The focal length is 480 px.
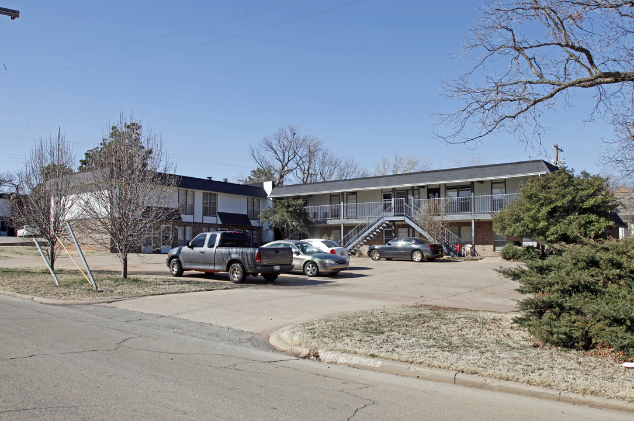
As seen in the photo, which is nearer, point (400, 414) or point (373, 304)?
point (400, 414)

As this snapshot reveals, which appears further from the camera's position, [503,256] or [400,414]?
[503,256]

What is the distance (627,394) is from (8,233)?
61879 millimetres

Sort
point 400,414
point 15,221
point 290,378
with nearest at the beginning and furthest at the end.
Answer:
point 400,414, point 290,378, point 15,221

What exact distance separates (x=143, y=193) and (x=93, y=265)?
9.54 meters

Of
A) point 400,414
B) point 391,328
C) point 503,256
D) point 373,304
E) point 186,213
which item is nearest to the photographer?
point 400,414

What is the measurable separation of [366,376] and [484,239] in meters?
28.6

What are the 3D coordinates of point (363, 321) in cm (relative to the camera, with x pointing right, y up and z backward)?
(87, -210, -905)

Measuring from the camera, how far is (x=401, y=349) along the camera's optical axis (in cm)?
700

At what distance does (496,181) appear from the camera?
33094 millimetres

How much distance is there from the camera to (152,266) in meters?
22.5

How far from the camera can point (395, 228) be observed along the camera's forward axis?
121 ft

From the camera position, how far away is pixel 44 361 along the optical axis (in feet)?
20.5

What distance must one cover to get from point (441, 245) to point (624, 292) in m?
21.9

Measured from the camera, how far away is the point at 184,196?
32719mm

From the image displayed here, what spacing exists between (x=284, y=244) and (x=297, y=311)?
10143 millimetres

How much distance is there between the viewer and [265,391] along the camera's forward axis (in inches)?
210

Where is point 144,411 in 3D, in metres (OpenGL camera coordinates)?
(-1.63, -1.91, -4.53)

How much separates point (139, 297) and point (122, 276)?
445 cm

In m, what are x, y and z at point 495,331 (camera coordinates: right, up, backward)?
(3.04, -2.05, -8.12)

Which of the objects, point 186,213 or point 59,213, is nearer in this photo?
point 59,213

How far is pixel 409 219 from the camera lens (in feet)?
108

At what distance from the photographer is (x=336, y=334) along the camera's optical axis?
316 inches
